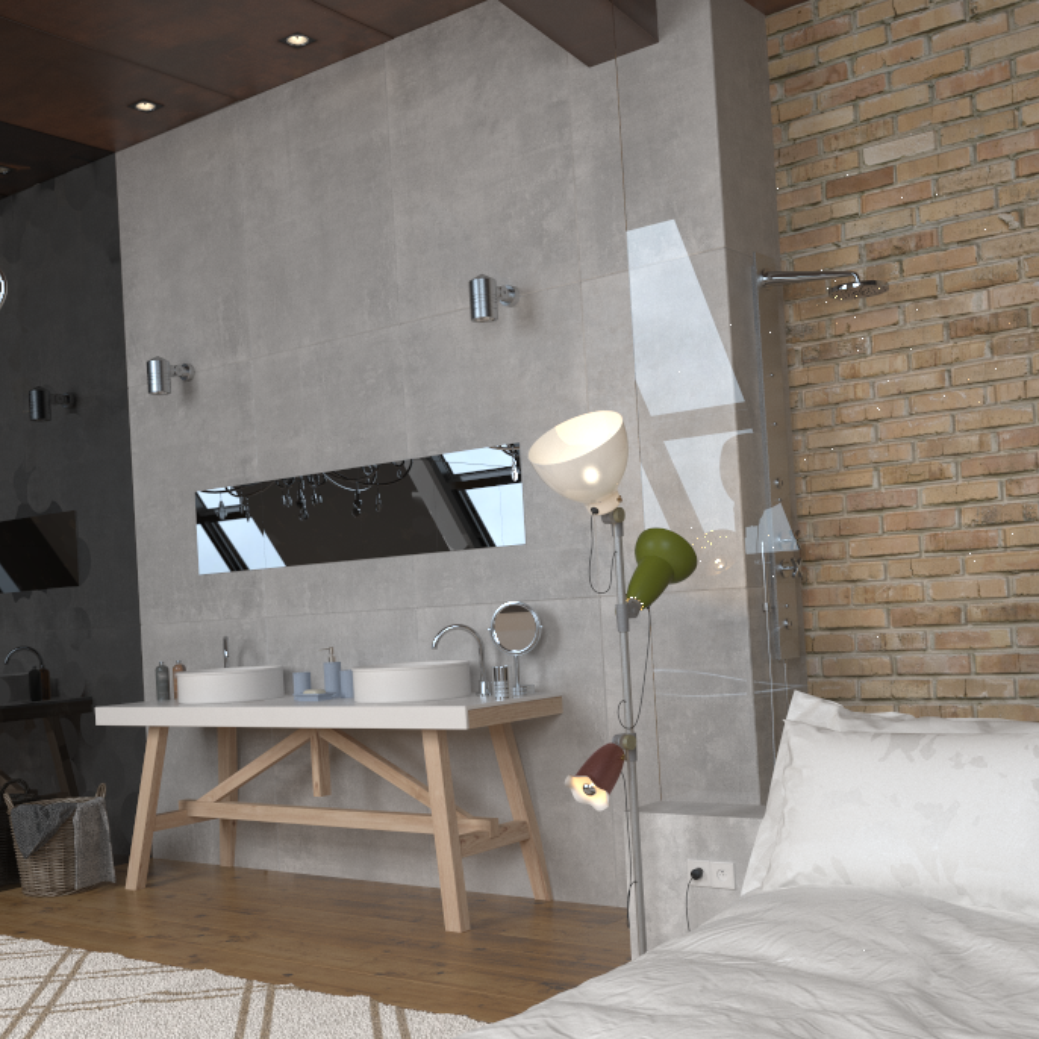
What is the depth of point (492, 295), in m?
4.862
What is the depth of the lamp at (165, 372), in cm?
603.7
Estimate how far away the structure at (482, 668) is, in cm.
499.7
